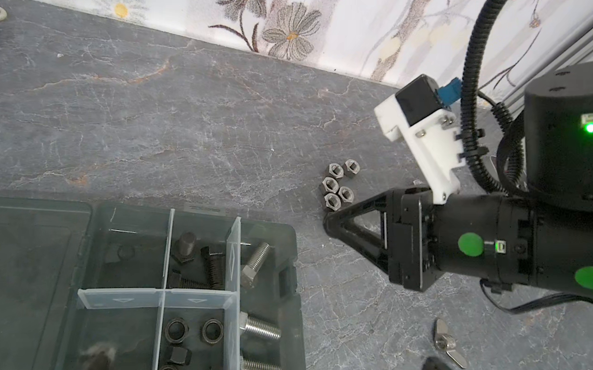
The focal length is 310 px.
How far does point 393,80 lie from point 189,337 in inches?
25.02

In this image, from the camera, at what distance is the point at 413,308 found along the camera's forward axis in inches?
16.40

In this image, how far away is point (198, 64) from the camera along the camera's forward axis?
47.7 cm

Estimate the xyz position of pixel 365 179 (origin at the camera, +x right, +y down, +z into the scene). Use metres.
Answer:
(0.104, -0.008, 0.501)

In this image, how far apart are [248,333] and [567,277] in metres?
0.249

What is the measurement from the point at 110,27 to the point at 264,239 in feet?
1.232

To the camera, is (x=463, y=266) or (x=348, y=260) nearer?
(x=463, y=266)

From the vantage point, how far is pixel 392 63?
678mm

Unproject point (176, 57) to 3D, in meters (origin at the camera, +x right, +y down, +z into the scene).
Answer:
(-0.184, -0.182, 0.465)

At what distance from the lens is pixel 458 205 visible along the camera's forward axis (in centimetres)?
23.6

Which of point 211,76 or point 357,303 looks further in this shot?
point 211,76

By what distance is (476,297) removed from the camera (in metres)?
0.473

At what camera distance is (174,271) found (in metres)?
0.293

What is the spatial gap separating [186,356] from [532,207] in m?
0.277

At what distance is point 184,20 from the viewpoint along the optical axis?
1.675ft

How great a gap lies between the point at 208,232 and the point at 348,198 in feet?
0.693

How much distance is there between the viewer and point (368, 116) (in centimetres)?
58.9

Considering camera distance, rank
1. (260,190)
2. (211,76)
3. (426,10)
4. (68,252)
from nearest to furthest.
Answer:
1. (68,252)
2. (260,190)
3. (211,76)
4. (426,10)

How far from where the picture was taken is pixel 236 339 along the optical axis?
25.5cm

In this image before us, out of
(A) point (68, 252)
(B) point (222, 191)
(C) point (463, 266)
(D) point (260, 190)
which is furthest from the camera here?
(D) point (260, 190)

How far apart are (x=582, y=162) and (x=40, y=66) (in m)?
0.515

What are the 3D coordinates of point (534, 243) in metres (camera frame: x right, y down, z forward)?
(0.141, 0.033, 0.203)

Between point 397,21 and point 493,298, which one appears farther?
point 397,21
